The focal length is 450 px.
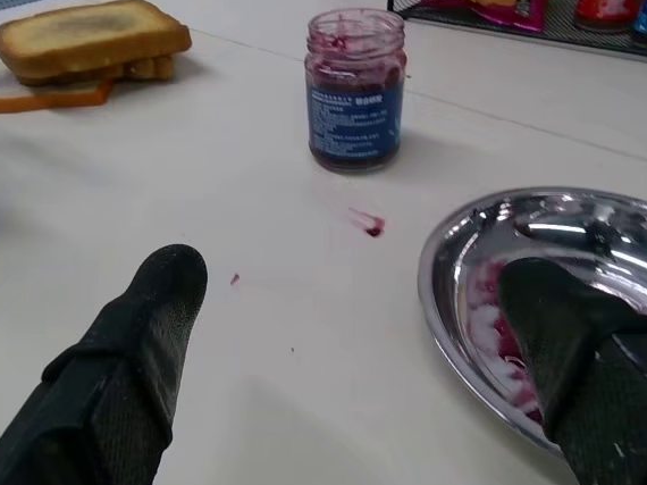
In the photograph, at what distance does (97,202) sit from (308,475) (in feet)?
0.66

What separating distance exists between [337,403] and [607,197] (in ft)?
0.54

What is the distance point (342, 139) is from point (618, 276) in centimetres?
15.7

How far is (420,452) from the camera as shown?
0.15 metres

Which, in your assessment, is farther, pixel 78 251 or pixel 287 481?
pixel 78 251

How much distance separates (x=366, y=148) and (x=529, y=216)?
0.325 ft

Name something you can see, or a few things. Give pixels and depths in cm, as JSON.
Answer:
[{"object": "dish", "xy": [460, 236], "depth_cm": 21.1}]

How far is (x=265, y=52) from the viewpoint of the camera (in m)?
0.44

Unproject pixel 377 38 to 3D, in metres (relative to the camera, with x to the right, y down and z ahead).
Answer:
(0.029, -0.109, 0.239)

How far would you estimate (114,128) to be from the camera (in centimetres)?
33.2

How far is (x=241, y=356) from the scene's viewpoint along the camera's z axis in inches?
7.24

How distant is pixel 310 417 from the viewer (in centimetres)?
16.4

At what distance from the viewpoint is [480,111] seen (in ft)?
1.11

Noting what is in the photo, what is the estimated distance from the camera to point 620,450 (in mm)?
66

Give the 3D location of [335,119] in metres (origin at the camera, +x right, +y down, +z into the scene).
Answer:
(0.007, -0.071, 0.259)

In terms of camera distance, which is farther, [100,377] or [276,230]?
[276,230]

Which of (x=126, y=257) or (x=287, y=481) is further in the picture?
(x=126, y=257)

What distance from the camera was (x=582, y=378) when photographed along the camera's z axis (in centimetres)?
7.5
